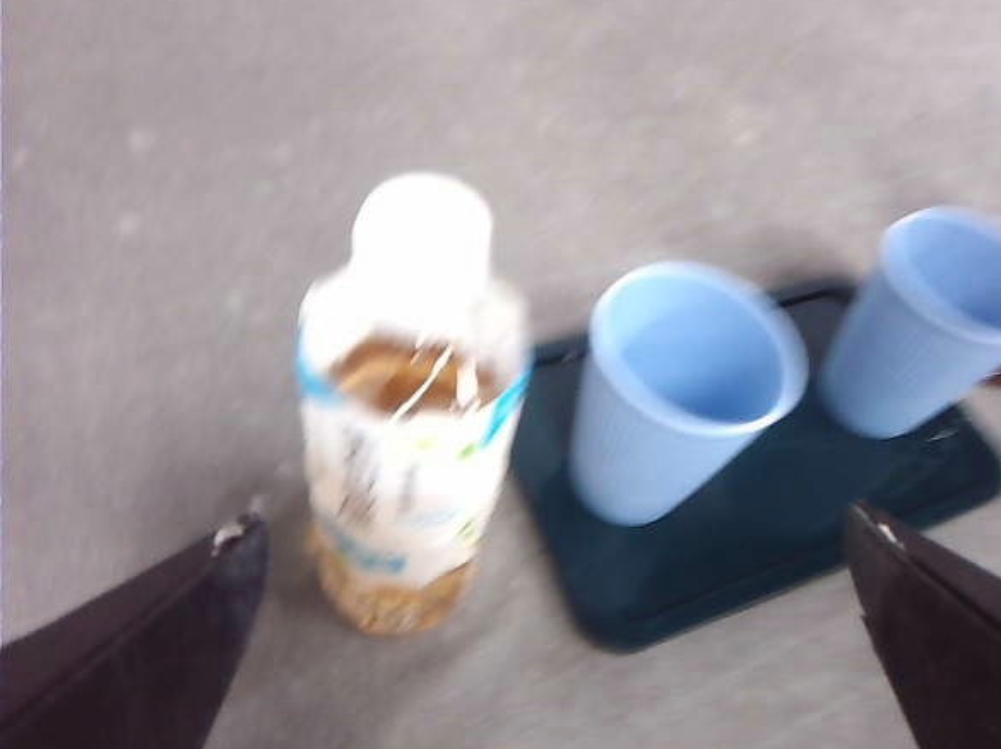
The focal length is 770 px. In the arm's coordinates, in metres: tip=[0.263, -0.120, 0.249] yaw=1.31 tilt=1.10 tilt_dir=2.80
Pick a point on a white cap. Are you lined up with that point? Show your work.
White cap: at (420, 257)
Going straight down, the gripper lands: below the image
Gap right in the image ≈ -0.032 m
Gap up in the image ≈ 0.073 m
Image right, in the arm's axes = (cos(yaw), sin(yaw)) = (cos(1.31), sin(1.31)) = (0.258, 0.966)
Image up, in the arm's axes = (-sin(yaw), cos(yaw)) = (-0.966, 0.258)
Move = gap right × image right + gap up × image up = -0.032 × (0.258, 0.966) + 0.073 × (-0.966, 0.258) = (-0.079, -0.012) m
Goal = tip + move = (0.263, -0.120) + (-0.079, -0.012) = (0.184, -0.132) m
Length of the move = √((-0.079)² + (-0.012)²) = 0.080 m
Lined up (within 0.02 m)? 0.080 ≥ 0.02, so no
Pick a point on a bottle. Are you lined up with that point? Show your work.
Bottle: at (413, 344)
Going straight down, the gripper lands: below the image
Gap right in the image ≈ -0.033 m
Gap up in the image ≈ 0.069 m
Image right, in the arm's axes = (cos(yaw), sin(yaw)) = (cos(1.31), sin(1.31)) = (0.258, 0.966)
Image up, in the arm's axes = (-sin(yaw), cos(yaw)) = (-0.966, 0.258)
Move = gap right × image right + gap up × image up = -0.033 × (0.258, 0.966) + 0.069 × (-0.966, 0.258) = (-0.075, -0.014) m
Goal = tip + move = (0.263, -0.120) + (-0.075, -0.014) = (0.188, -0.134) m
Length of the move = √((-0.075)² + (-0.014)²) = 0.076 m
Lined up (within 0.02 m)? 0.076 ≥ 0.02, so no
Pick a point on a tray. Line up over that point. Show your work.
Tray: at (758, 530)
Going straight down, the gripper lands: below the image
Gap right in the image ≈ 0.131 m
Gap up in the image ≈ 0.131 m
Image right, in the arm's axes = (cos(yaw), sin(yaw)) = (cos(1.31), sin(1.31)) = (0.258, 0.966)
Image up, in the arm's axes = (-sin(yaw), cos(yaw)) = (-0.966, 0.258)
Move = gap right × image right + gap up × image up = 0.131 × (0.258, 0.966) + 0.131 × (-0.966, 0.258) = (-0.093, 0.160) m
Goal = tip + move = (0.263, -0.120) + (-0.093, 0.160) = (0.170, 0.040) m
Length of the move = √((-0.093)² + 0.160²) = 0.185 m
Lined up before moving (within 0.02 m)? 0.185 ≥ 0.02, so no
